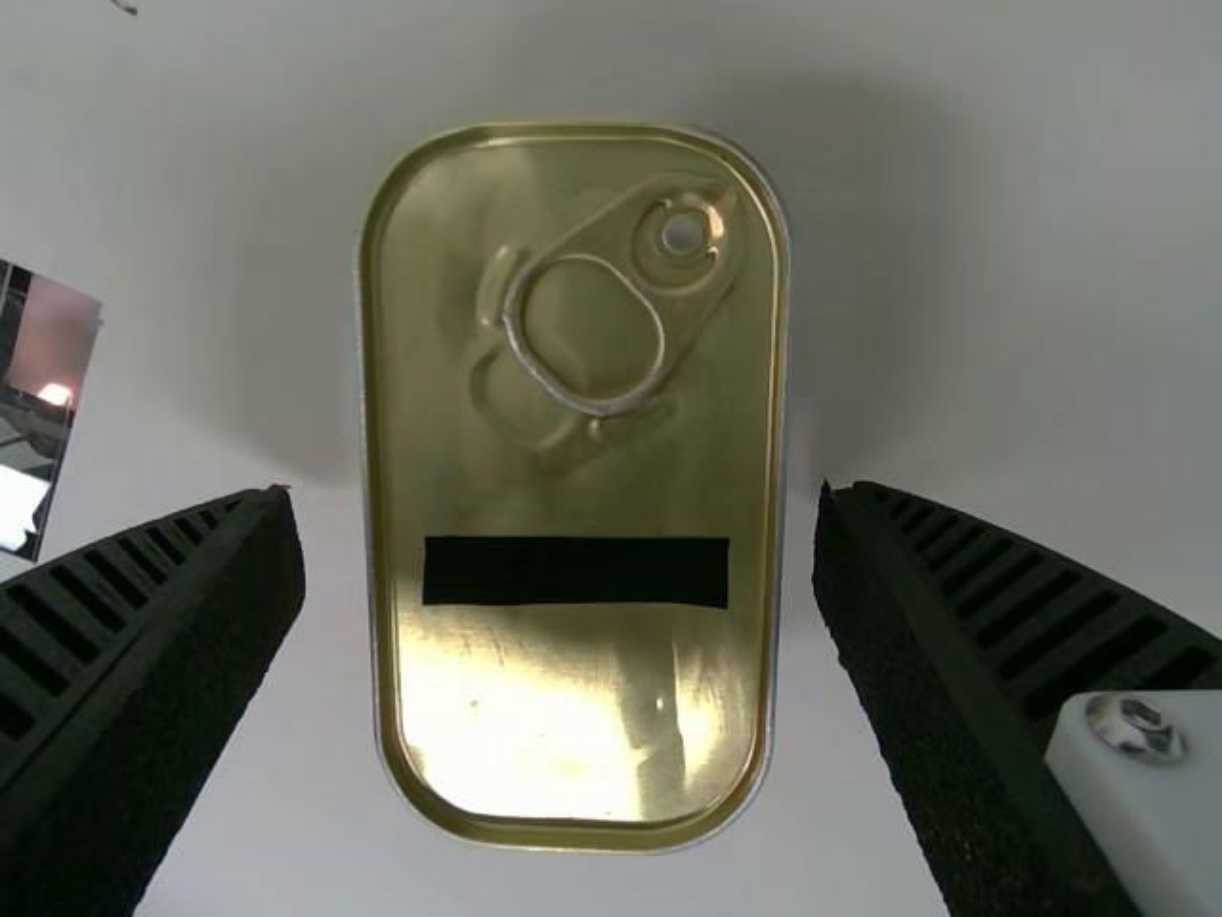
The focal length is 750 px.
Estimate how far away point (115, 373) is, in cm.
15.5
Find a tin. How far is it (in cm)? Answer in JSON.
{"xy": [573, 698], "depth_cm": 11.4}
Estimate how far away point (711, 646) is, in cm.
11.2
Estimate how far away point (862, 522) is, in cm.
10.2
